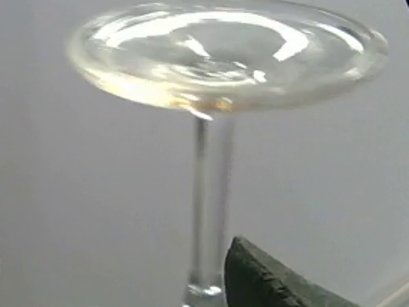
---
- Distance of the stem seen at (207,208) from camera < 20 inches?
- no
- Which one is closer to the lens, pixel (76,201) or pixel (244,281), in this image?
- pixel (244,281)
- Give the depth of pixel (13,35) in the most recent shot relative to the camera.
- 23.3 inches
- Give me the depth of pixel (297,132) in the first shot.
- 28.6 inches
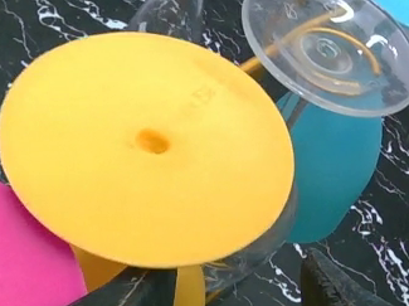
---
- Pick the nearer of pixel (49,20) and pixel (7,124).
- pixel (7,124)
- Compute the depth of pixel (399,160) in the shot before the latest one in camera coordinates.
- 31.0 inches
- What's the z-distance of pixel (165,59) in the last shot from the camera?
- 5.9 inches
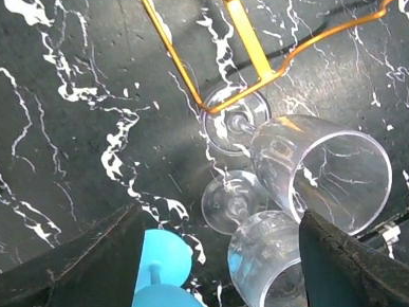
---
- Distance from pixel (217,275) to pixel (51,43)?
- 10.6 inches
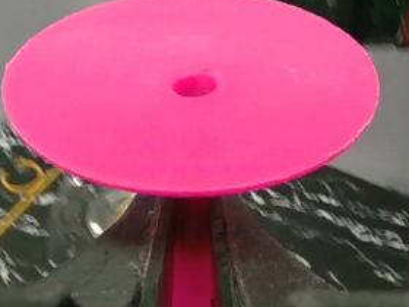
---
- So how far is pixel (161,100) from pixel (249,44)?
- 1.1 inches
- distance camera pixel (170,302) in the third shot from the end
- 5.3 inches
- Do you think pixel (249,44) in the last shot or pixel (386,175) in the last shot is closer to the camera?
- pixel (249,44) in the last shot
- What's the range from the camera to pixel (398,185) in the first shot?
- 31.7 inches
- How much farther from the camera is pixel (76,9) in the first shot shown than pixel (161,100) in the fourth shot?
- 19.3 inches
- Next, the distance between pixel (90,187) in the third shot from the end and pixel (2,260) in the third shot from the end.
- 1.0 inches
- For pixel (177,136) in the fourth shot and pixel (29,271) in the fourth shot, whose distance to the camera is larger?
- pixel (29,271) in the fourth shot
